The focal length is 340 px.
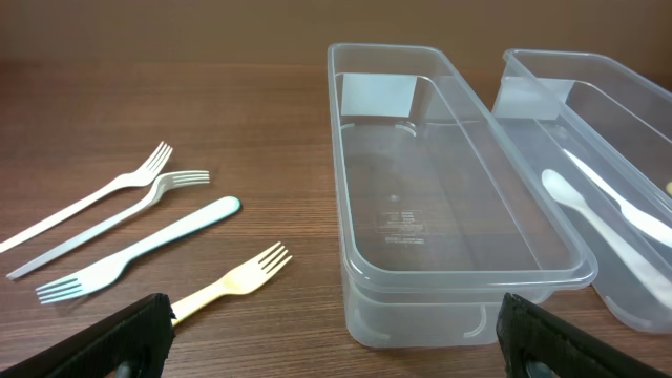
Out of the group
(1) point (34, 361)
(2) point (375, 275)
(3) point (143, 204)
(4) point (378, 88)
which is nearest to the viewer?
(1) point (34, 361)

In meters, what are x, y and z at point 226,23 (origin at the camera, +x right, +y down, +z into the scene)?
(-0.174, -0.260, 0.529)

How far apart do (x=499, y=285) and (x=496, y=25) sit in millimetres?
538

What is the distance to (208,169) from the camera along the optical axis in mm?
361

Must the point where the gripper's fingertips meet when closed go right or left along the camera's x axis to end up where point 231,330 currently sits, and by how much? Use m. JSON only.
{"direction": "left", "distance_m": 0.073}

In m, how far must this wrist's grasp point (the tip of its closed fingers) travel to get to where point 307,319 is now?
0.162

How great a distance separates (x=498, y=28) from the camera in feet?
1.860

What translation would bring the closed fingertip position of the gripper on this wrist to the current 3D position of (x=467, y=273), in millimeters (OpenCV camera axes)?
(66, 8, 76)

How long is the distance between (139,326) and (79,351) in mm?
17

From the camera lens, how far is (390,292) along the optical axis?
0.173m

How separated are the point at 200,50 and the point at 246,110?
18.6 cm

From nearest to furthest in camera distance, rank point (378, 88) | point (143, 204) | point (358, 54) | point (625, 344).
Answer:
point (625, 344) → point (143, 204) → point (358, 54) → point (378, 88)

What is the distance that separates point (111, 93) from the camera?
0.468m

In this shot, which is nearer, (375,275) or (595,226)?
(375,275)

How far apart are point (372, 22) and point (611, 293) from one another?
47.5 cm

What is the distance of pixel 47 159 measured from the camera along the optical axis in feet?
1.176

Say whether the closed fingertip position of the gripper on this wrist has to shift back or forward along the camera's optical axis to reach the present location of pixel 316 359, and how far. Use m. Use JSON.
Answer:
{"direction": "forward", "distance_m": 0.129}

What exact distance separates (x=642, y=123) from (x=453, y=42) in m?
0.306

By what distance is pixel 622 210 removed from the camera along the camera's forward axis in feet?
0.960

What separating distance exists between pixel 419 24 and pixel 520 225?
42.9 centimetres

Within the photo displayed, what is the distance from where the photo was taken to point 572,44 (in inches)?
23.47

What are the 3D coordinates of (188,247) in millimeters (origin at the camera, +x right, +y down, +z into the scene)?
(-125, 48, 285)

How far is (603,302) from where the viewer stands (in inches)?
10.64

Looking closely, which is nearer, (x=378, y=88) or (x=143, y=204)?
(x=143, y=204)

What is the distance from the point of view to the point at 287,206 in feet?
1.072

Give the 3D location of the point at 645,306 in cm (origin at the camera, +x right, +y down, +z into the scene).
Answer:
(23.2, 8.8, 25.5)

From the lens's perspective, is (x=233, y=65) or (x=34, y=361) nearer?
(x=34, y=361)
